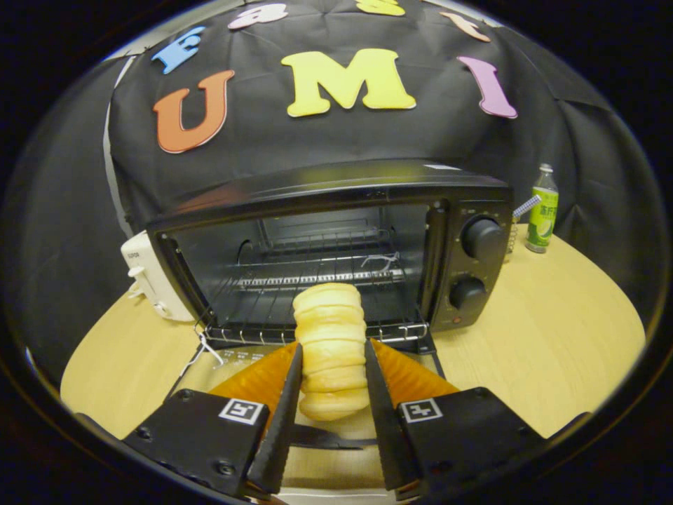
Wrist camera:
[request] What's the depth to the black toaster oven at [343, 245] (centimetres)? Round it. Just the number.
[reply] 38
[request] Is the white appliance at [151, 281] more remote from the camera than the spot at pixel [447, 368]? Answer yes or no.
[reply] Yes.
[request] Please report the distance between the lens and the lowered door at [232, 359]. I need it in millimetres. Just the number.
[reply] 222
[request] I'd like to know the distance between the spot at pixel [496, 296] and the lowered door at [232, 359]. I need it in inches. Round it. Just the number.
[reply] 14
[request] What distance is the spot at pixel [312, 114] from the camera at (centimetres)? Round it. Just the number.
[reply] 48
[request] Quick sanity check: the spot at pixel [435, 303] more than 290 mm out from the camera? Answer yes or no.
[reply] No.
